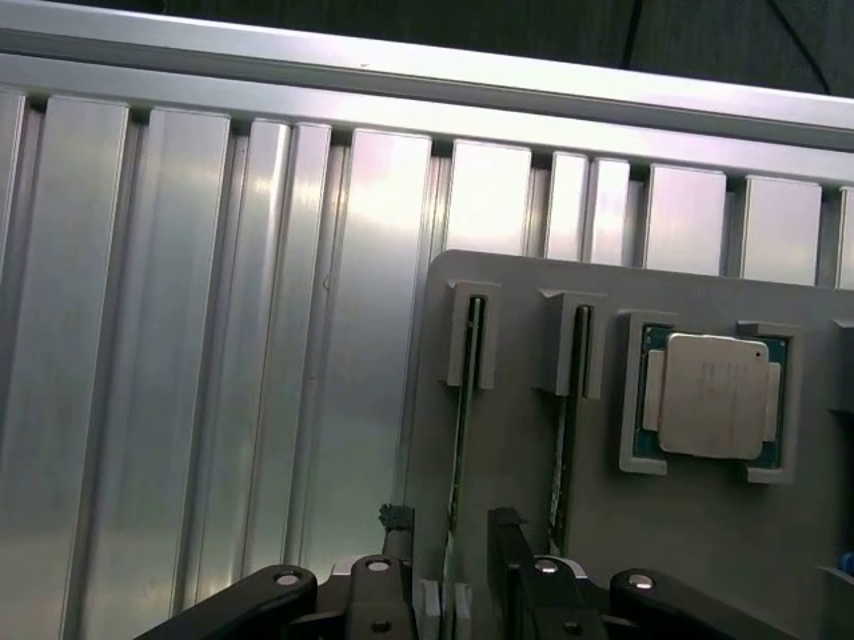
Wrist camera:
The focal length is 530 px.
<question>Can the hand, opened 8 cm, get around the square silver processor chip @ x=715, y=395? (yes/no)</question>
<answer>yes</answer>
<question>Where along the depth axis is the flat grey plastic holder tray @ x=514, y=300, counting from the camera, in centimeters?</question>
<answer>19.9 cm</answer>
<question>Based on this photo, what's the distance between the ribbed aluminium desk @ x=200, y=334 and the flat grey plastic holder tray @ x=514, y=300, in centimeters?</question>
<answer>12.0 cm</answer>
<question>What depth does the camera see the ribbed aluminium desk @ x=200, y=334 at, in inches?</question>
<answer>7.9 in</answer>
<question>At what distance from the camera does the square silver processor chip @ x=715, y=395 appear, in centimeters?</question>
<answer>18.5 cm</answer>
